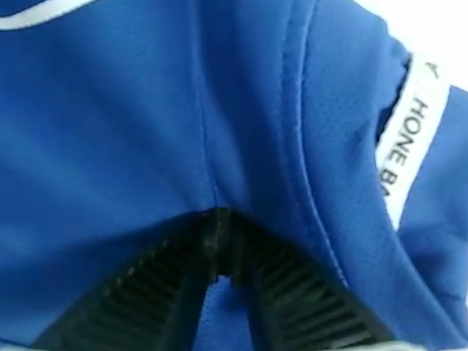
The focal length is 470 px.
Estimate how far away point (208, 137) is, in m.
0.12
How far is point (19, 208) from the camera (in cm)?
11.9
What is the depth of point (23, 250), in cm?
12.1
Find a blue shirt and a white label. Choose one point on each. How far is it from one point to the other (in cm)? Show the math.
Blue shirt: at (72, 96), depth ~ 11.5 cm
White label: at (410, 138), depth ~ 11.4 cm
Difference across the image ~ 8.3 cm
Depth difference = 11.5 - 11.4 = 0.1 cm
Distance = sqrt(difference across the image**2 + depth difference**2) = sqrt(8.3**2 + 0.1**2) = 8.3 cm
